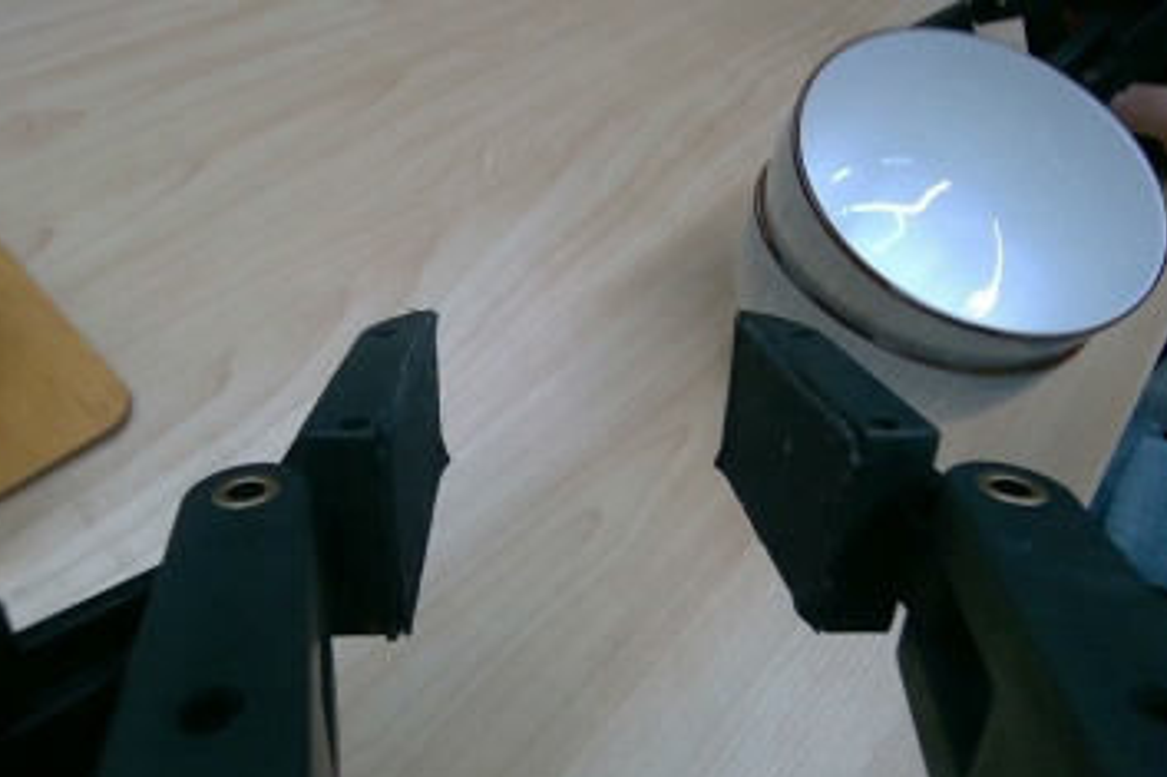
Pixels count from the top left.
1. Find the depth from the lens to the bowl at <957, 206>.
Approximately 20.2 centimeters
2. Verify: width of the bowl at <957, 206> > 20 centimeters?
No
